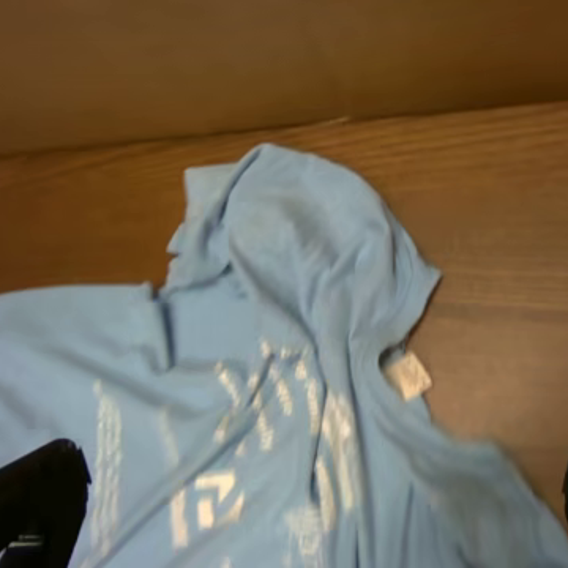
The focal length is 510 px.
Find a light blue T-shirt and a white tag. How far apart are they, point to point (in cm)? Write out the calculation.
Light blue T-shirt: pixel (269, 463), depth: about 37.8 cm
White tag: pixel (409, 377), depth: about 36.6 cm
Gap in the image plane: about 12.1 cm
Depth gap = 37.8 - 36.6 = 1.2 cm
Total distance = sqrt(gap in the image plane^2 + depth gap^2) = sqrt(12.1^2 + 1.2^2) = 12.2 cm
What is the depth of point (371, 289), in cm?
38.0
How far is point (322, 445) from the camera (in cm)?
37.1
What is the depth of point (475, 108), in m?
0.420
